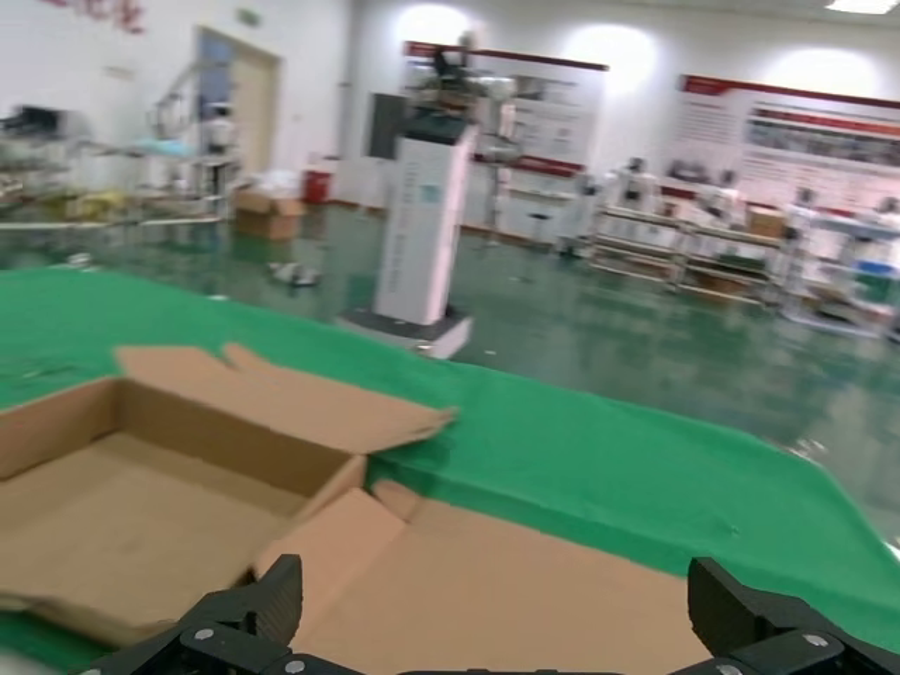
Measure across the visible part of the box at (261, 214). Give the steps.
Actual size ≈ 61.2 cm
Endpoints: (235, 209), (298, 222)
Size in pixels = √((298 − 235)² + (222 − 209)²) = 64 px
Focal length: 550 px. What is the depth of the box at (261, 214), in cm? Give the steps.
Distance = focal length × actual size ÷ size in pixels = 550 × 61.2 ÷ 64 = 525.9 cm
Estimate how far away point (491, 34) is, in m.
6.172
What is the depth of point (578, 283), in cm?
542.1
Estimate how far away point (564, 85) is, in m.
6.069
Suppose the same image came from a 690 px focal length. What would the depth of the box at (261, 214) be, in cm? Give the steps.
Distance = focal length × actual size ÷ size in pixels = 690 × 61.2 ÷ 64 = 659.8 cm
